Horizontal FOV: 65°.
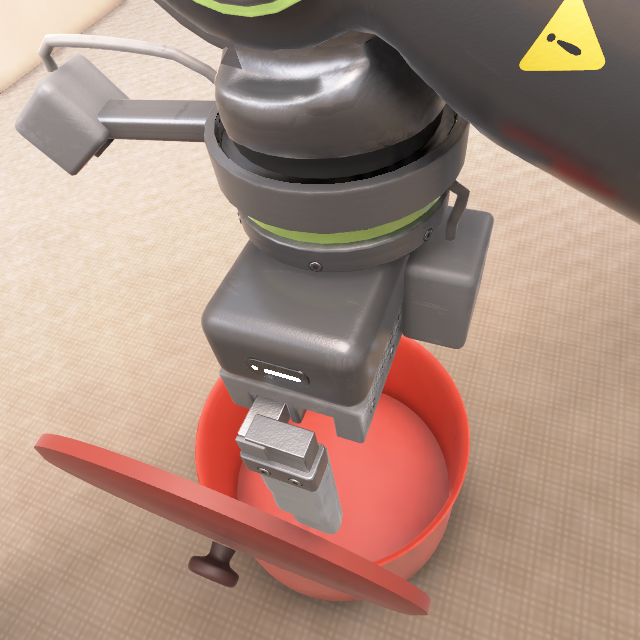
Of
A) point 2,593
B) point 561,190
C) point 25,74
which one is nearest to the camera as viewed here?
point 2,593

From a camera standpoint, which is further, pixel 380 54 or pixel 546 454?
pixel 546 454

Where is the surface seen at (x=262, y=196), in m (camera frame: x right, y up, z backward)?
(-0.013, 0.029, -0.116)

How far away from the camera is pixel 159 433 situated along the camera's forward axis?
76.4cm

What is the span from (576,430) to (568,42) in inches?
28.52

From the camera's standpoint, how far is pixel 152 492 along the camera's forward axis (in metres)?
0.24

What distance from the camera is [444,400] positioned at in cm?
60.3

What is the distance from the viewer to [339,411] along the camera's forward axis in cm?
14.2

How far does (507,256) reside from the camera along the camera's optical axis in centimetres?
90.0

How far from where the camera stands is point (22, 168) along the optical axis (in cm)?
126.6

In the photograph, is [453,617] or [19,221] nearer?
[453,617]

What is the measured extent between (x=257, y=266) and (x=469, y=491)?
611 mm

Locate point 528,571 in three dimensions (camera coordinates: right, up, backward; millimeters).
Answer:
(248, -299, -595)

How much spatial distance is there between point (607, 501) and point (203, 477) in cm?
50.1

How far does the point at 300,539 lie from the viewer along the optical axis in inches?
9.18

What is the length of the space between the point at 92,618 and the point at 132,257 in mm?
642

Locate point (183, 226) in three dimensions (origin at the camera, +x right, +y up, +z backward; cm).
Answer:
(-28.8, 19.7, -105.5)

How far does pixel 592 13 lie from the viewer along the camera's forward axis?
6.8cm

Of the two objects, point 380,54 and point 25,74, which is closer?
point 380,54

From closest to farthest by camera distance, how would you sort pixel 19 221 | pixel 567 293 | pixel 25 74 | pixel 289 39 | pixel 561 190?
1. pixel 289 39
2. pixel 567 293
3. pixel 561 190
4. pixel 19 221
5. pixel 25 74

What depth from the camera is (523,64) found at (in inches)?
2.97

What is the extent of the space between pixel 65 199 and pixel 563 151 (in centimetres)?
127.3

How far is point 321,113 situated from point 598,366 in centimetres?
78.2
